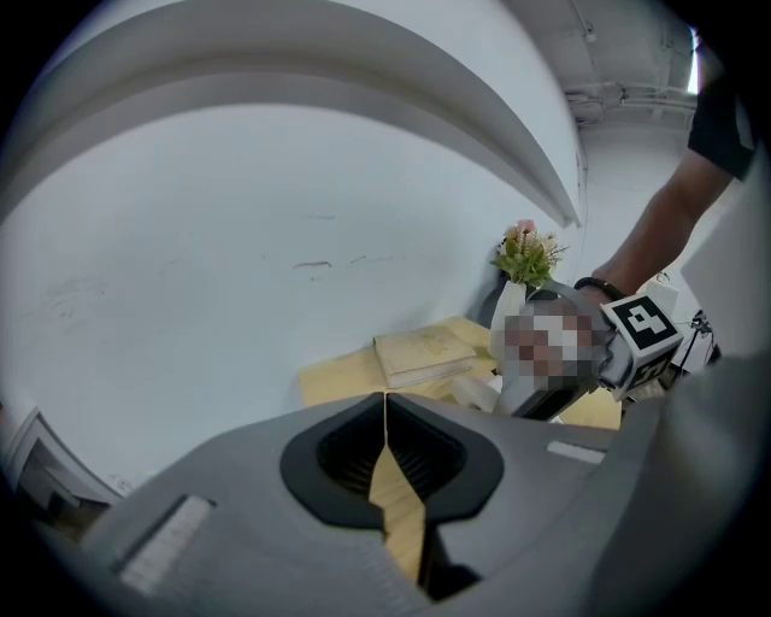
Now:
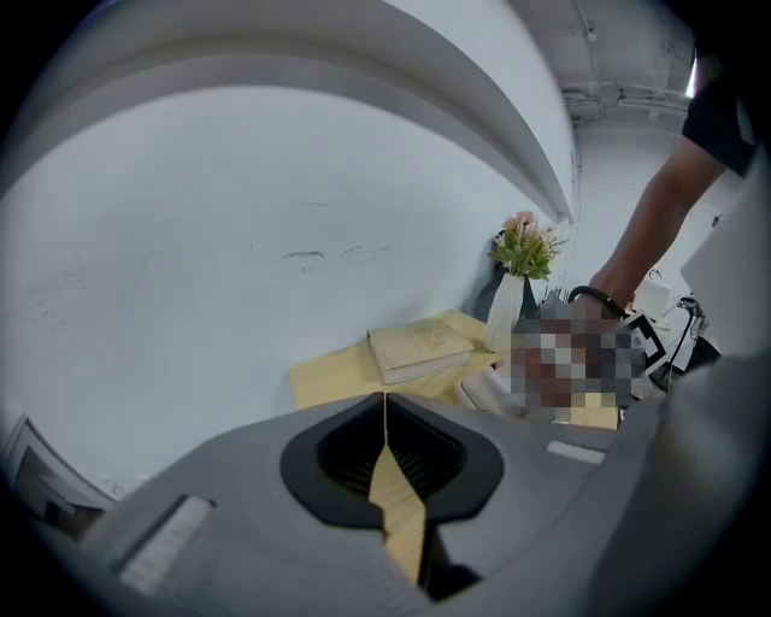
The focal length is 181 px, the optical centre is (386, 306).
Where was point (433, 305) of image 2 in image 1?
[437, 312]
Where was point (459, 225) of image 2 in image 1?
[463, 234]
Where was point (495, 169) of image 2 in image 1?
[499, 177]
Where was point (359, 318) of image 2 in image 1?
[365, 325]
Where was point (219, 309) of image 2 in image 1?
[233, 314]
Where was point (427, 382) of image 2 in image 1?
[430, 387]
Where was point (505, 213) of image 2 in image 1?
[508, 222]
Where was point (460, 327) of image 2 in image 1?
[464, 333]
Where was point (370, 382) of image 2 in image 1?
[375, 386]
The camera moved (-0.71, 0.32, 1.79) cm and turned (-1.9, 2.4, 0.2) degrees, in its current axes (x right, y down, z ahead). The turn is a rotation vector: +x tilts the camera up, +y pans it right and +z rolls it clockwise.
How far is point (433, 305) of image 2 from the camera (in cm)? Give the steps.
In image 1: (437, 312)
Lens distortion: small
Without the rotation = (437, 312) rotated by (1.9, -2.4, -0.2) degrees = (429, 306)
Disparity in x = 429 - 433 = -4 px, too small to triangulate
Estimated depth: about 62.0 cm
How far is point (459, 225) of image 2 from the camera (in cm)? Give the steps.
In image 1: (463, 234)
Lens distortion: small
Without the rotation = (463, 234) rotated by (1.9, -2.4, -0.2) degrees = (455, 228)
Disparity in x = 455 - 459 = -4 px, too small to triangulate
Estimated depth: about 57.1 cm
